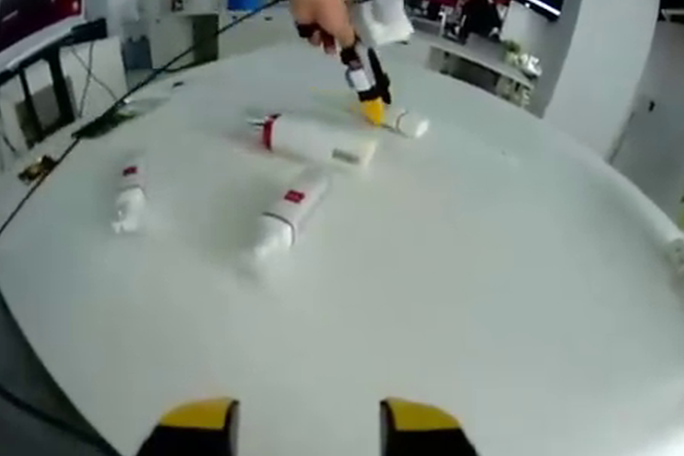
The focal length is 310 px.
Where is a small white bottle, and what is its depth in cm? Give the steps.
Position in the image: (286, 218)
Edge pixels: (274, 204), (305, 224)
Span in pixels = √((305 − 274)² + (224 − 204)²) = 37 px
Physical span ≈ 2.9 cm
Depth = focal length × physical span / span in pixels = 310 × 2.9 / 37 = 24.3 cm
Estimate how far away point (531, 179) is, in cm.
39.8
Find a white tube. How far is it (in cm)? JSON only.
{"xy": [295, 136], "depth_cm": 33.8}
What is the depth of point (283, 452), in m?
0.150
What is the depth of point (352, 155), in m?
0.324
